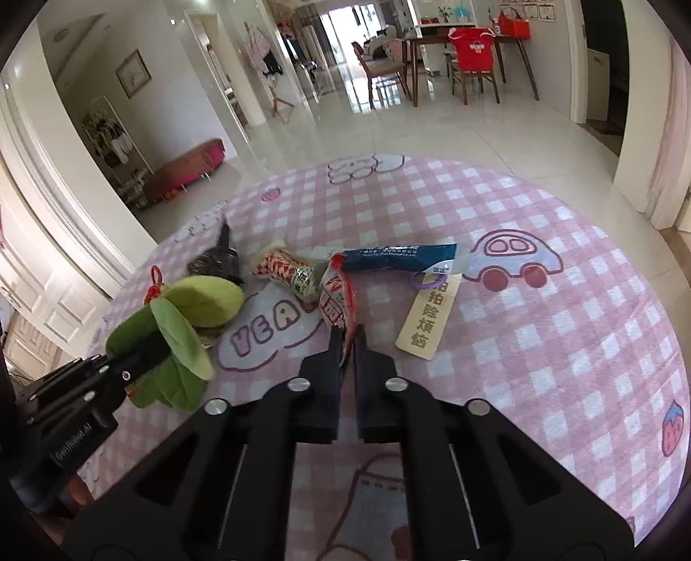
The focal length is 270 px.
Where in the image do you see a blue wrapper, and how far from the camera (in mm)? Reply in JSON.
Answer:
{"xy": [397, 257], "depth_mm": 132}

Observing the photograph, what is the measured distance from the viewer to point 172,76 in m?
1.736

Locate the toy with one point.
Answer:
[182,319]

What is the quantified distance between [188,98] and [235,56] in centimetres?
116.2

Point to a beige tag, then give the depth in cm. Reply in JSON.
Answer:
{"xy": [428, 322], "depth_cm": 11.4}

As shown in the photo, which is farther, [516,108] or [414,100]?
[414,100]

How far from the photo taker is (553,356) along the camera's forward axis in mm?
83

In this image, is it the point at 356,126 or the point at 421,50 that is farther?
the point at 421,50

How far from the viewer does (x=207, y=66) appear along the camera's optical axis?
6.404 feet

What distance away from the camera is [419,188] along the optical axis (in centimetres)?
17.7

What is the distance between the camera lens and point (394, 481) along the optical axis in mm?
74

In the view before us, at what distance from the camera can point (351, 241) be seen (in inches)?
6.34

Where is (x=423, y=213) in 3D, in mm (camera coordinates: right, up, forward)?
(47, 33, 160)

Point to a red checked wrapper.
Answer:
(283, 270)

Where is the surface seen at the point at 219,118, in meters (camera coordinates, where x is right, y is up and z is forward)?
(-1.343, 1.552, 2.243)

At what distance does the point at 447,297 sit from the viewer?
0.391ft

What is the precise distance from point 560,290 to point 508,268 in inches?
1.23

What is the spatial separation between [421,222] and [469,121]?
207.6 centimetres

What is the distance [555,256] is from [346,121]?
2.558 meters

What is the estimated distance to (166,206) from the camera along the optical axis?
8.034ft

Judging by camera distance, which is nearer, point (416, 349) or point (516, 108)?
point (416, 349)
